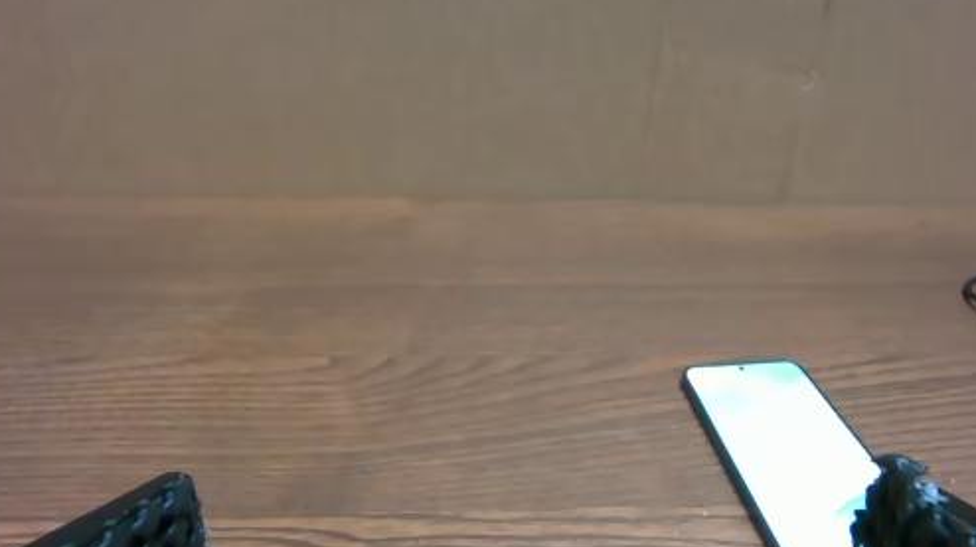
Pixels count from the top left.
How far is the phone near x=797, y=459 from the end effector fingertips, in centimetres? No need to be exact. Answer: My estimate: 28 cm.
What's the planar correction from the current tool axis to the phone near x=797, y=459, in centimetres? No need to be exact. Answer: Go 14 cm right and 15 cm down.
